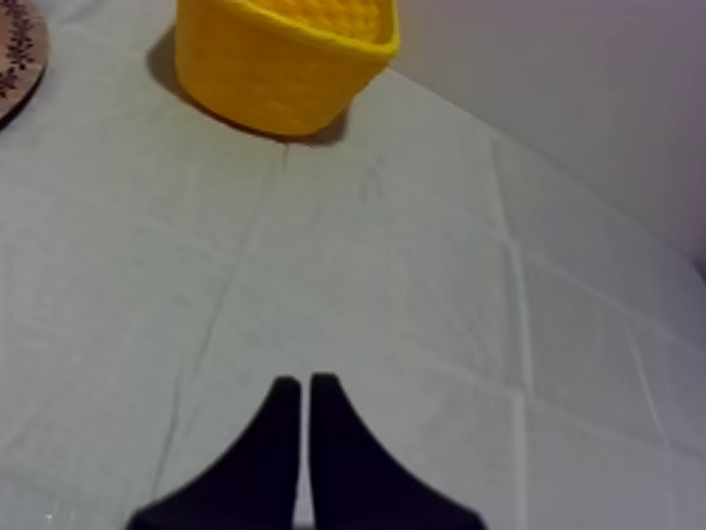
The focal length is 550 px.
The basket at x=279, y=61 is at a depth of 36.0cm.
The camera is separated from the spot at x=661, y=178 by 69.2cm.
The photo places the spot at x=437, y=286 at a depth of 41.2cm.
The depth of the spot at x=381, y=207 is 43.8cm.
